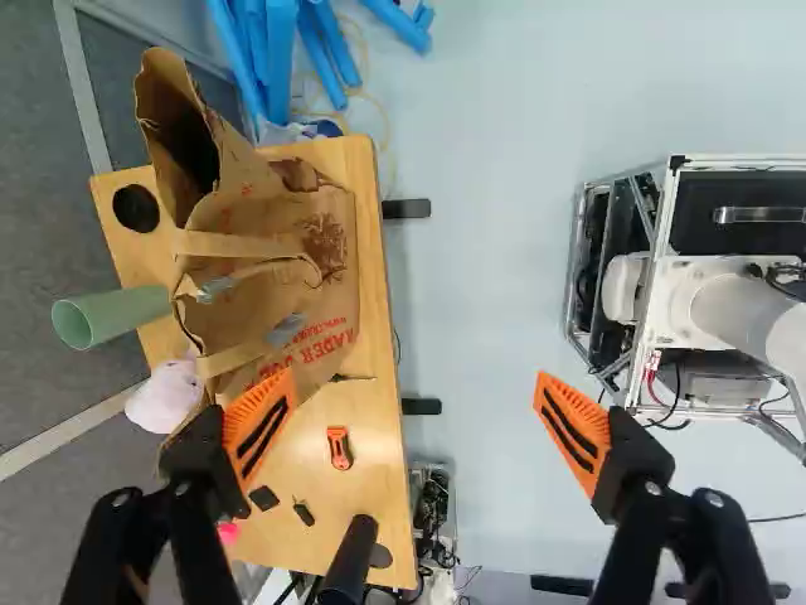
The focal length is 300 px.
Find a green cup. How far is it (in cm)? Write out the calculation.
Position in the image: (116, 308)
Endpoints: (107, 293), (115, 335)
Size in pixels = √((115 − 107)² + (335 − 293)²) = 43 px
Real size ≈ 7.6 cm
Depth = focal length × real size / size in pixels = 300 × 7.6 / 43 = 53.0 cm
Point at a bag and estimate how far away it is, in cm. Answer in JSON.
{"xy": [265, 289], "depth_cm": 38.4}
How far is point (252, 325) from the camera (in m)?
0.35
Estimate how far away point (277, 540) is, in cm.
80.7
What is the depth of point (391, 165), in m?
1.12
